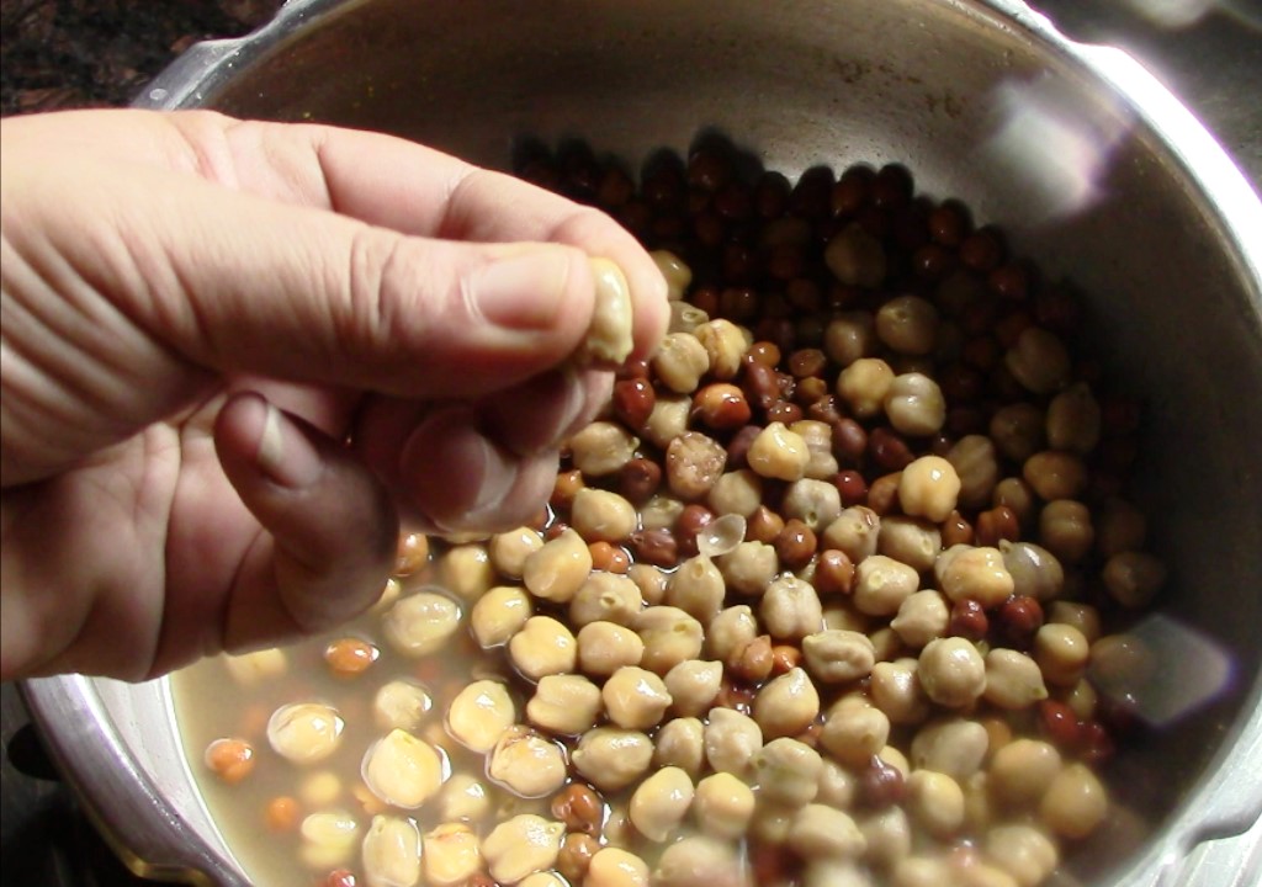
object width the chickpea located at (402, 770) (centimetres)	1.1
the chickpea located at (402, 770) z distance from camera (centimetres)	30.1
